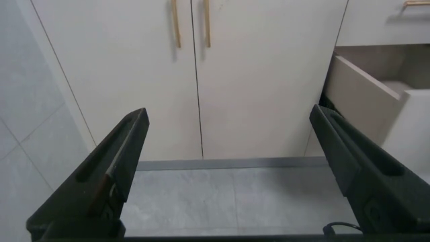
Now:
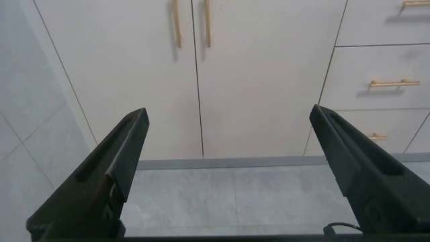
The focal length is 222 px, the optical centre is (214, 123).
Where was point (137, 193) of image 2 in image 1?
[136, 194]
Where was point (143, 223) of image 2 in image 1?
[142, 224]
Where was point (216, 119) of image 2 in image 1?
[216, 120]
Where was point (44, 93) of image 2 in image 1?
[41, 93]
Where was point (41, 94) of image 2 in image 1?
[39, 94]
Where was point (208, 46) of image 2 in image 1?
[208, 46]
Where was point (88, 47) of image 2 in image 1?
[86, 47]
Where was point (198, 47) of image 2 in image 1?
[197, 47]
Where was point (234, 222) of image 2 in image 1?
[234, 224]
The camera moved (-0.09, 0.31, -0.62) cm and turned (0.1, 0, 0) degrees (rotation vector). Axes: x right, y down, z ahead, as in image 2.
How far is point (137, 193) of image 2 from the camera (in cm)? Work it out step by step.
In image 1: (136, 194)
Lens distortion: small
With the camera's turn undone = (136, 194) rotated by (-0.1, 0, 0) degrees = (136, 194)
Parallax in x = 136 − 137 = -1 px, too small to triangulate
Depth ≈ 93.5 cm
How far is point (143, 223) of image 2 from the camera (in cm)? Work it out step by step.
In image 1: (142, 224)
Lens distortion: small
With the camera's turn undone = (142, 224) rotated by (-0.1, 0, 0) degrees = (142, 224)
Parallax in x = 142 − 143 = -1 px, too small to triangulate
Depth ≈ 84.6 cm
